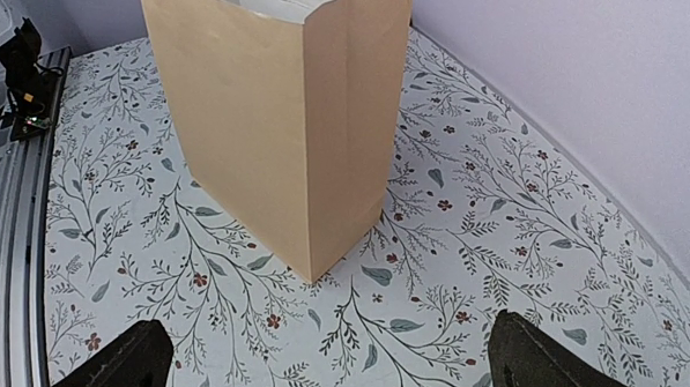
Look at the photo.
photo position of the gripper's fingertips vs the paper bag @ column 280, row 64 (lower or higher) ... Lower.
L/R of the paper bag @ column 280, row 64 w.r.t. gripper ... Left.
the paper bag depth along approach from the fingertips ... 151 millimetres.
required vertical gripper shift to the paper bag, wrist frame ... 35 millimetres up.
